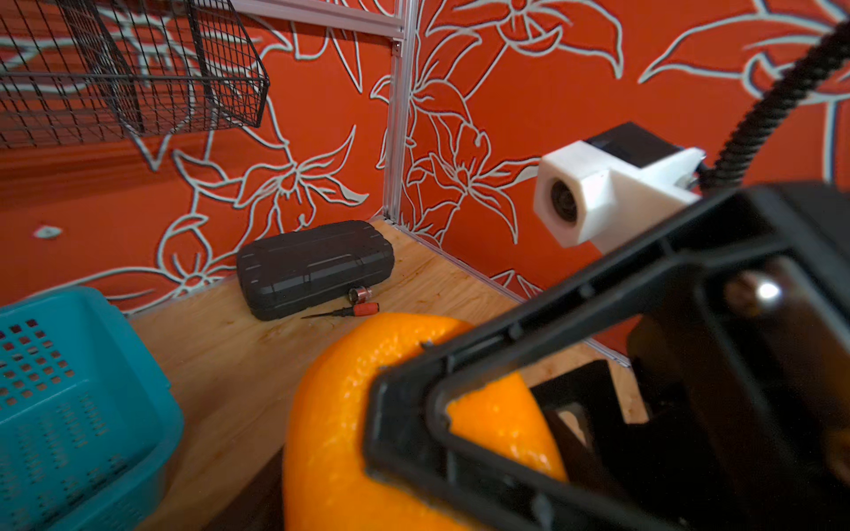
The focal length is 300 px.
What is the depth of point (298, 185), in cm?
59.7
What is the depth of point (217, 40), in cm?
40.4
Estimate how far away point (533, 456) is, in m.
0.058
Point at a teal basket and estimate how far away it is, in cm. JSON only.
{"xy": [90, 412], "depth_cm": 33.1}
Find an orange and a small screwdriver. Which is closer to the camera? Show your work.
Orange: pixel (334, 498), depth: about 5.2 cm
Small screwdriver: pixel (361, 308), depth: about 49.8 cm
Compare the depths: 5.2 < 49.8
Closer: orange
